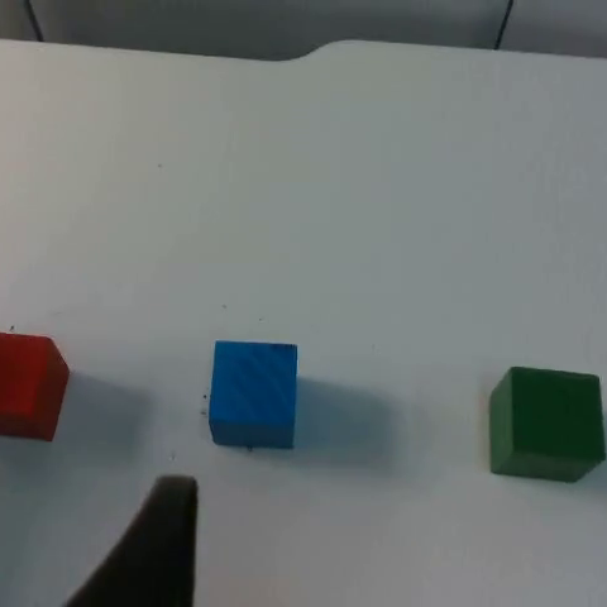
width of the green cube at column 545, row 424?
0.065 m.
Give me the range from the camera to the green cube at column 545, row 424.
0.423 m.
